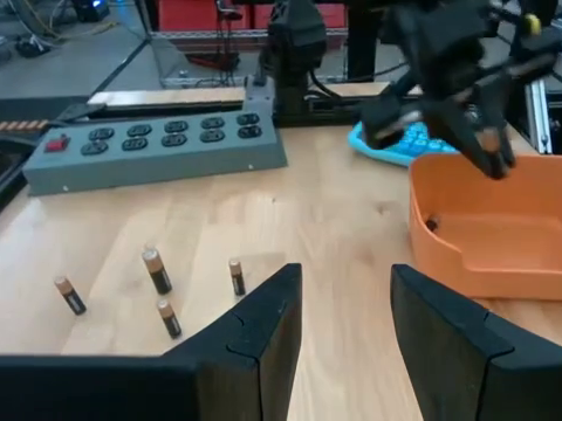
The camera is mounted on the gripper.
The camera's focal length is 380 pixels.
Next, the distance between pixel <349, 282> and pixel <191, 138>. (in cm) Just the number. 30.1
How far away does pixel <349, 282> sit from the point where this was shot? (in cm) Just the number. 36.6
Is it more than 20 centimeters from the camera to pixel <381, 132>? Yes.
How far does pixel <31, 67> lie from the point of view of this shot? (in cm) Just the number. 349.0
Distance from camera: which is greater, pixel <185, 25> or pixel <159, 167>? pixel <185, 25>
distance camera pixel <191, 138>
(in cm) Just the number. 53.1
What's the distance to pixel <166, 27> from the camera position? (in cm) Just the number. 234.9
